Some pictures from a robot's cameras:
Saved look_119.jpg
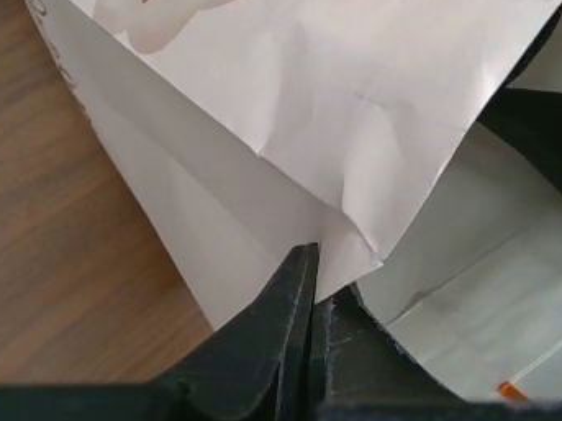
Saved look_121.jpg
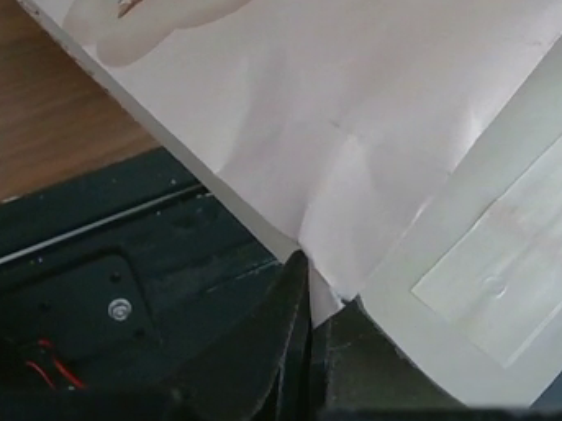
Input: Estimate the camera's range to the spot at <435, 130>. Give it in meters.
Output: That's 0.123 metres.
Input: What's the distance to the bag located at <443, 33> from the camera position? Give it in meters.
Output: Roughly 0.130 metres.
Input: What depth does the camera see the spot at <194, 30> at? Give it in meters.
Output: About 0.162 metres.
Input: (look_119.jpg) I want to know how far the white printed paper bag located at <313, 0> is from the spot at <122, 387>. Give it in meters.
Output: It comes to 0.116 metres.
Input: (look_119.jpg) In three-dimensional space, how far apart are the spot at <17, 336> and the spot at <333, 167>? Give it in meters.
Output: That's roughly 0.292 metres.
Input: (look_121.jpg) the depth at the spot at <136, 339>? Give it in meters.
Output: Roughly 0.417 metres.
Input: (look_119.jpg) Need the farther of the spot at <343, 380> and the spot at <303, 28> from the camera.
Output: I think the spot at <303, 28>.
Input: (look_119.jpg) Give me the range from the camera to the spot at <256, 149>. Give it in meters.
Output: 0.132 metres, roughly.
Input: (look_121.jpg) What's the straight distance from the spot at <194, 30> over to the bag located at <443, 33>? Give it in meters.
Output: Somewhere around 0.065 metres.
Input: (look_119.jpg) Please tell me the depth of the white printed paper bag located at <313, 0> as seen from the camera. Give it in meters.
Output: It's about 0.137 metres away.
